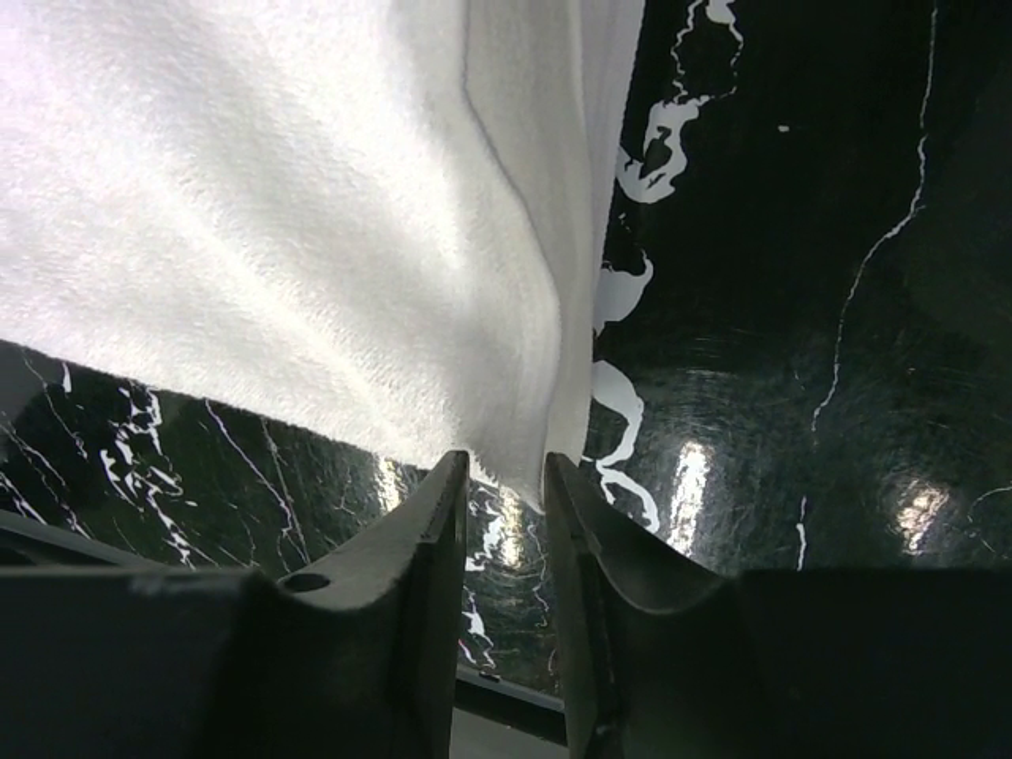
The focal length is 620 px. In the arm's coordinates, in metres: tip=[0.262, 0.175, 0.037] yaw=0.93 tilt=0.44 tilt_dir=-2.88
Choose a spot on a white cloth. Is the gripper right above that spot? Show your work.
White cloth: at (313, 214)
Where the gripper would land: (513, 452)
Offset right in the picture ≈ -0.054 m
Offset up in the picture ≈ 0.052 m
Picture right, in the arm's axes = (cos(yaw), sin(yaw)) = (cos(0.93), sin(0.93)) = (0.598, 0.802)
Picture up, in the arm's axes = (-sin(yaw), cos(yaw)) = (-0.802, 0.598)
Move = offset right × picture right + offset up × picture up = -0.054 × (0.598, 0.802) + 0.052 × (-0.802, 0.598) = (-0.074, -0.012) m
New position = tip + move = (0.262, 0.175) + (-0.074, -0.012) = (0.188, 0.163) m
Length of the move = √((-0.074)² + (-0.012)²) = 0.075 m
Lined up (within 0.02 m)? 0.075 ≥ 0.02, so no
